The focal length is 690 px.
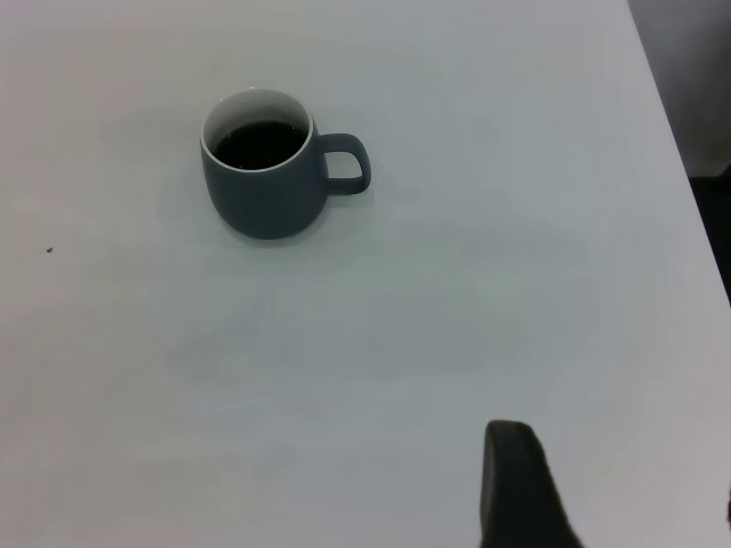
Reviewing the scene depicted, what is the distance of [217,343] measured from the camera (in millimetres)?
461

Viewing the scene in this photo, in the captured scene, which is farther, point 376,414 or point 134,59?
point 134,59

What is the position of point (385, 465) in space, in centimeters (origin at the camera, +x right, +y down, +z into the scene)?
(1.6, 11.3, 42.3)

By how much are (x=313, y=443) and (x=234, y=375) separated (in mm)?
69

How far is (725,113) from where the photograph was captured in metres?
1.05

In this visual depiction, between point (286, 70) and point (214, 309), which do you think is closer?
point (214, 309)

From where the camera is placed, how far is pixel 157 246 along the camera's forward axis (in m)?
0.50

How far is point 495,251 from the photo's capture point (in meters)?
0.50

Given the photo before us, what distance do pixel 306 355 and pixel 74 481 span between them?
15.7 cm

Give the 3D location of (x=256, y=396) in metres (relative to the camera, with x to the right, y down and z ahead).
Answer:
(-0.066, 0.075, 0.443)

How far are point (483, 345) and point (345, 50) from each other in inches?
11.31

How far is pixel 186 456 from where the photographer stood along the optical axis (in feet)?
1.39

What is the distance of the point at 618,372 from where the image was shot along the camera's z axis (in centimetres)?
45.6

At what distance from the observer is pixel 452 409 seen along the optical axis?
44.1 cm

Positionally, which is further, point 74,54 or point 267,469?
point 74,54

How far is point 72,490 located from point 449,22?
47.2 cm

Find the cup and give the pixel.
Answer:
(267, 188)

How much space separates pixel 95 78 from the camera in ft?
1.88
